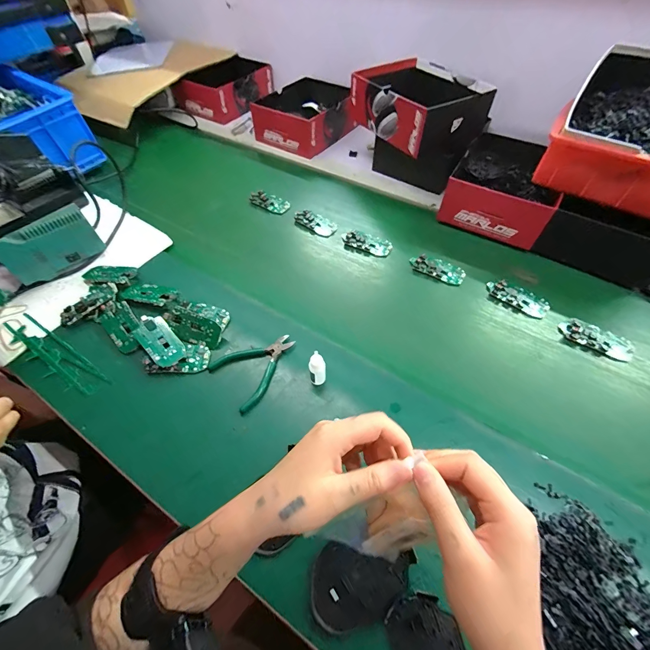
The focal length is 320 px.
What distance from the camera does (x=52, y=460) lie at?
593 mm

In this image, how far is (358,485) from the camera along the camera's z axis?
22.9 centimetres

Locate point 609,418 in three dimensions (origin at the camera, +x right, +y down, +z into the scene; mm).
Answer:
(390, 128, 437)

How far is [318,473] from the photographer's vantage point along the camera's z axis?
23.2cm

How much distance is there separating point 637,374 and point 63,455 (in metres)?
0.99

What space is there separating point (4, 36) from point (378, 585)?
4.298 feet

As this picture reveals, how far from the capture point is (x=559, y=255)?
23.24 inches

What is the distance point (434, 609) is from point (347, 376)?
0.884ft

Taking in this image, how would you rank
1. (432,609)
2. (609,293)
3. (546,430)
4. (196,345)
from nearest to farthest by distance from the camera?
(432,609)
(546,430)
(196,345)
(609,293)

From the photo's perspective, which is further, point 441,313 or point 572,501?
point 441,313

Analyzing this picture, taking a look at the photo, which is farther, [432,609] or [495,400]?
[495,400]

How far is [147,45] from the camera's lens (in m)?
1.14

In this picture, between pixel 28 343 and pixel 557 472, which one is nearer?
pixel 557 472

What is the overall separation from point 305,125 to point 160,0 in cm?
83.2

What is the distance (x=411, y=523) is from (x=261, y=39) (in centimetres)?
141.9

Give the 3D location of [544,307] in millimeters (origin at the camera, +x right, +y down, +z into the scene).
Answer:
(368, -30, 535)

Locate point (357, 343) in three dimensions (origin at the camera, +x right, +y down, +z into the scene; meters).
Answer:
(0.051, 0.030, 0.507)

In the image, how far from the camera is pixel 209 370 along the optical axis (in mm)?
476

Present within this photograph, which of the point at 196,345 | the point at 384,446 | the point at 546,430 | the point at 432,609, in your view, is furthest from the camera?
the point at 196,345

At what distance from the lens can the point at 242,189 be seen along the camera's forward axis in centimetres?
76.9

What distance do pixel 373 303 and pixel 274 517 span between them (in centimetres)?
38.7

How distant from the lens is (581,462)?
15.52 inches

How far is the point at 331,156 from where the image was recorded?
84.1cm
